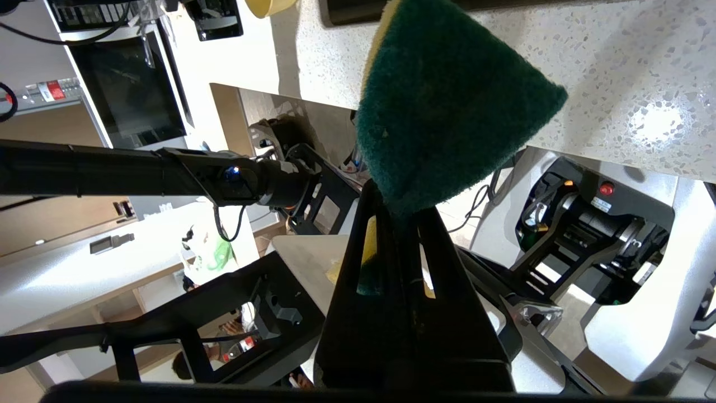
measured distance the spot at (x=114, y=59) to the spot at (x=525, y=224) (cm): 136.8
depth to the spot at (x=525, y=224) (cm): 105.5
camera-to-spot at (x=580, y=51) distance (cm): 23.4
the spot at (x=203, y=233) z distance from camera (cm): 163.7
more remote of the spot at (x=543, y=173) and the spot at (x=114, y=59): spot at (x=114, y=59)
